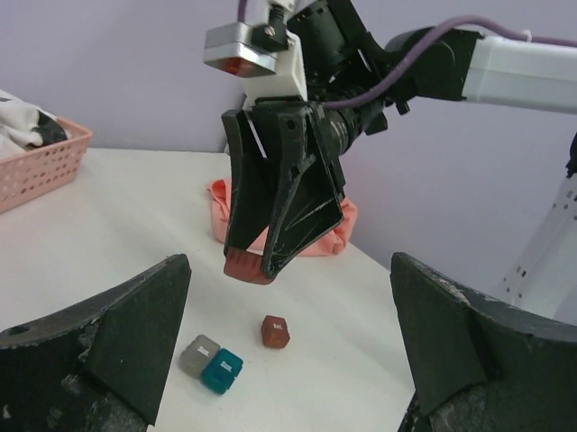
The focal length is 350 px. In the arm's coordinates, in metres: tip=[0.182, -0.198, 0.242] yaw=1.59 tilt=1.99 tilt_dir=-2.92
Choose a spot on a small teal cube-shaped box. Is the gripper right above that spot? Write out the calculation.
Small teal cube-shaped box: at (223, 369)
Spot straight below the gripper: below the image
Offset right in the image ~ 0.020 m
Offset up in the image ~ 0.129 m
Image right, in the arm's axes = (cos(yaw), sin(yaw)) = (cos(1.59), sin(1.59)) = (-0.019, 1.000)
Image up, in the arm's axes = (-sin(yaw), cos(yaw)) = (-1.000, -0.019)
Move = offset right * image right + offset up * image up = 0.020 * (-0.019, 1.000) + 0.129 * (-1.000, -0.019) = (-0.129, 0.018) m
Goal = tip + move = (0.182, -0.198) + (-0.129, 0.018) = (0.053, -0.180) m
Distance to move = sqrt((-0.129)**2 + 0.018**2) = 0.130 m
Lined up (within 0.02 m)? 0.130 >= 0.02, so no
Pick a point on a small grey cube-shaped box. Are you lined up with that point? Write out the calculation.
Small grey cube-shaped box: at (196, 355)
Spot straight below the gripper: below the image
Offset right in the image ~ -0.008 m
Offset up in the image ~ 0.135 m
Image right, in the arm's axes = (cos(yaw), sin(yaw)) = (cos(1.59), sin(1.59)) = (-0.019, 1.000)
Image up, in the arm's axes = (-sin(yaw), cos(yaw)) = (-1.000, -0.019)
Move = offset right * image right + offset up * image up = -0.008 * (-0.019, 1.000) + 0.135 * (-1.000, -0.019) = (-0.135, -0.011) m
Goal = tip + move = (0.182, -0.198) + (-0.135, -0.011) = (0.047, -0.209) m
Distance to move = sqrt((-0.135)**2 + (-0.011)**2) = 0.135 m
Lined up (within 0.02 m)? 0.135 >= 0.02, so no
